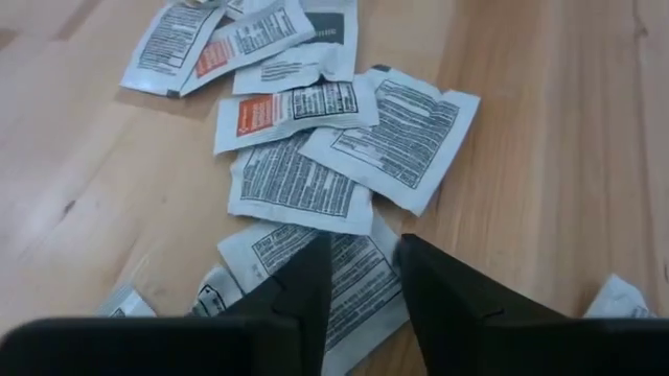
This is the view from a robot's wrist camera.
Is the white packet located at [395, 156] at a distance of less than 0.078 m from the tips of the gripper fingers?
yes
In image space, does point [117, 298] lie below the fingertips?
yes
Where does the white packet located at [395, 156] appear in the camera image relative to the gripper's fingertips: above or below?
above
